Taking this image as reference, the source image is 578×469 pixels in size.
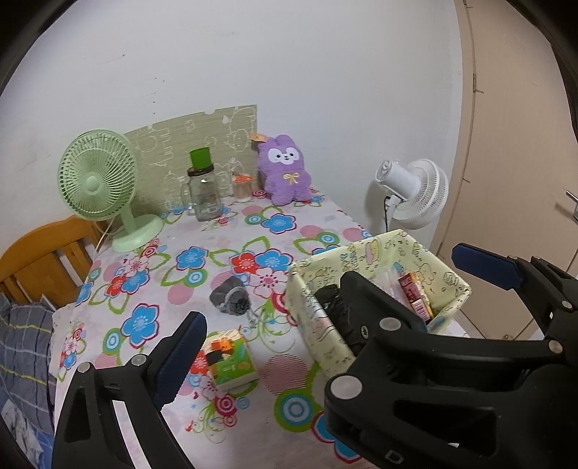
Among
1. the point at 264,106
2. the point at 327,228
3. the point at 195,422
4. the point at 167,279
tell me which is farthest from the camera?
the point at 264,106

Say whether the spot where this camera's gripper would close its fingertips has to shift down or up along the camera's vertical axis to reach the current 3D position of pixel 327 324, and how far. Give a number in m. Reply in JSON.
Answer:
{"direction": "down", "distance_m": 0.032}

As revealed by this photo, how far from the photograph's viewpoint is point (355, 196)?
34.35 inches

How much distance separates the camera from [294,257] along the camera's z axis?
0.428 metres

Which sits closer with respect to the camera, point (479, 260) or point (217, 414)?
point (479, 260)

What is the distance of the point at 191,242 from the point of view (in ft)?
1.572

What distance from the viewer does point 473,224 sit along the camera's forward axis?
0.888 m

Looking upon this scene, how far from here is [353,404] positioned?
1.58 inches

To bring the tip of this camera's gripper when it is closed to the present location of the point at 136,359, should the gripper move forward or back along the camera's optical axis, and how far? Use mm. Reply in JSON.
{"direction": "back", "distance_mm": 65}

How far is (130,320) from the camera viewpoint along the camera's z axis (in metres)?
0.302

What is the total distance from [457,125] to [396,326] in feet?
4.476

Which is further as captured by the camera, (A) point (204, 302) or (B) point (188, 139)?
(B) point (188, 139)

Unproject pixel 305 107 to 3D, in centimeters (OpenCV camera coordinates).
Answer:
(4.6, -45.9, 59.8)

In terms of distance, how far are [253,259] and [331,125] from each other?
0.547m

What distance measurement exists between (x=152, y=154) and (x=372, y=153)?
78.2cm

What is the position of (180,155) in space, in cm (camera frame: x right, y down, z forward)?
(-32.6, -28.6, 55.2)

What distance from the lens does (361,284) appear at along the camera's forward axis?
0.092m

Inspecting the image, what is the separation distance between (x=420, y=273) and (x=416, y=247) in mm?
39

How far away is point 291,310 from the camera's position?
299 mm

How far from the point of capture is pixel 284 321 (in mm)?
313

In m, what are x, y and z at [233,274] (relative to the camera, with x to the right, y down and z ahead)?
(-0.105, 0.041, 0.393)

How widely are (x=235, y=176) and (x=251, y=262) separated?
0.311 metres

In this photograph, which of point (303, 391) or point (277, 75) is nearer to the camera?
point (303, 391)

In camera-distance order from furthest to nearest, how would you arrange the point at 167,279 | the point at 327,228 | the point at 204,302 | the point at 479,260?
1. the point at 327,228
2. the point at 167,279
3. the point at 204,302
4. the point at 479,260

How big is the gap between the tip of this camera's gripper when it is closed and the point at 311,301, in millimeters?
90

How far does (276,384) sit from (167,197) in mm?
619

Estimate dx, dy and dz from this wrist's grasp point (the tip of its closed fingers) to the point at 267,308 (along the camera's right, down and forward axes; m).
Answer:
(-0.036, 0.052, 0.202)
